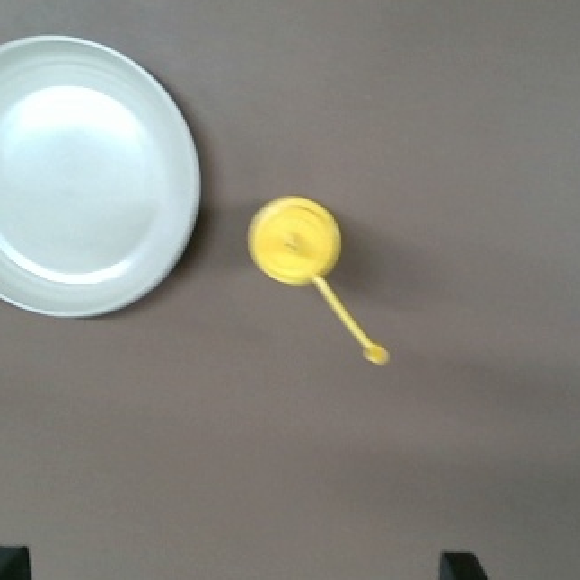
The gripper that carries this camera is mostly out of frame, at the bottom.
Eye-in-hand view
the move, not forward, that aims the claw at the plate near (x=61, y=166)? I need it in inches. Tell me briefly. Move the gripper 6.0 inches left and 5.0 inches up.
how far ahead along the gripper direction is the plate near (x=61, y=166)
I need it in inches. Tell me briefly. Around 14.6 inches forward.
